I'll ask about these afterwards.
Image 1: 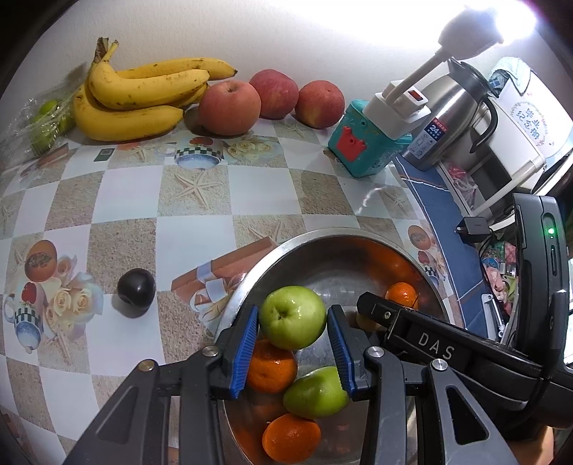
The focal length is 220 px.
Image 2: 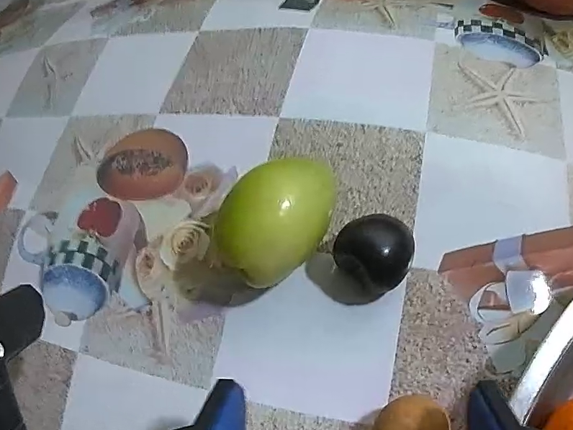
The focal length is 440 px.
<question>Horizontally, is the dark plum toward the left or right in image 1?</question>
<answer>left</answer>
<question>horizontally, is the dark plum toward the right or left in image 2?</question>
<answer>right</answer>
